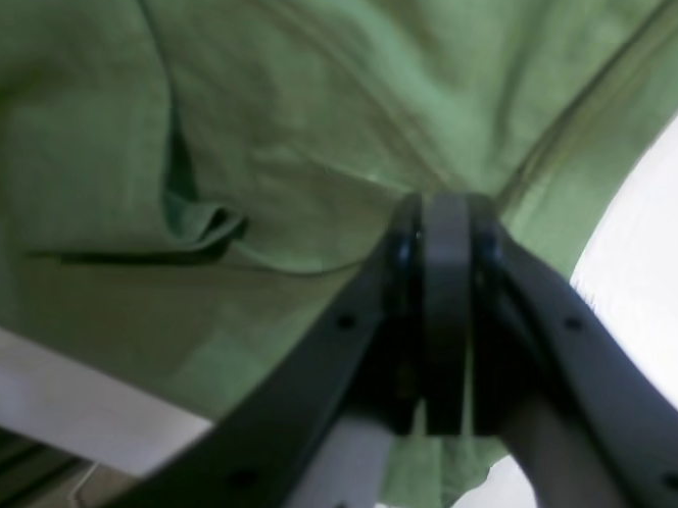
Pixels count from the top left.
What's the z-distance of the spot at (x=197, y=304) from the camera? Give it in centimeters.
20.7 centimeters or so.
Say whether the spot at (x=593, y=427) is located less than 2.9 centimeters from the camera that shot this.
no
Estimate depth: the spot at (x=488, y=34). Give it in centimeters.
I'd say 16.2 centimeters.
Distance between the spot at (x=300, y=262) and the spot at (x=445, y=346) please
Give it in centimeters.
It comes to 10.8 centimeters.
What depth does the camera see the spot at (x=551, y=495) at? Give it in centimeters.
7.4 centimeters.
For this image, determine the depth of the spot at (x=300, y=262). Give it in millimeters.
The camera is 193 millimeters from the spot at (x=300, y=262).
